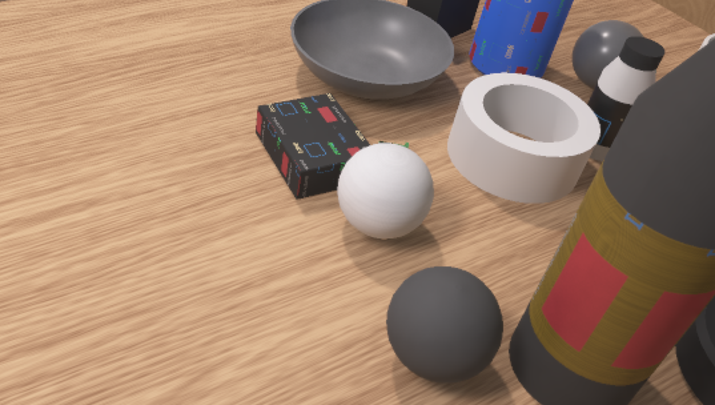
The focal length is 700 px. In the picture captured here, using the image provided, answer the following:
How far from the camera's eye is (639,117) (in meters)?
0.325

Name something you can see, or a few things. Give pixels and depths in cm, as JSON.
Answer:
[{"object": "ball", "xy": [445, 324], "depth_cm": 38.7}]

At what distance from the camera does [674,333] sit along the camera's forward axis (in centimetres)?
37.3

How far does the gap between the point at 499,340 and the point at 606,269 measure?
78 millimetres

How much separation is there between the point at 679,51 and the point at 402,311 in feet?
1.805

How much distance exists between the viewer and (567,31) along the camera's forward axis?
782 millimetres

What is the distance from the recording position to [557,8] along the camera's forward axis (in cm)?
62.7

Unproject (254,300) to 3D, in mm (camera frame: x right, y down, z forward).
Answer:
(-66, 63, 449)

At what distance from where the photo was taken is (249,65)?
63.9 cm

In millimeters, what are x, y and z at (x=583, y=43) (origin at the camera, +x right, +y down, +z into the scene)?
(210, -148, 670)

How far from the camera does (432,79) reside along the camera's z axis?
0.599 meters

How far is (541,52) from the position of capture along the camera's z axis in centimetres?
65.8

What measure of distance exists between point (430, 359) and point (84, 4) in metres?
0.503

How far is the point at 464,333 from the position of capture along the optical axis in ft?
1.270

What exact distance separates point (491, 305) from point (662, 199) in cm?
11.6
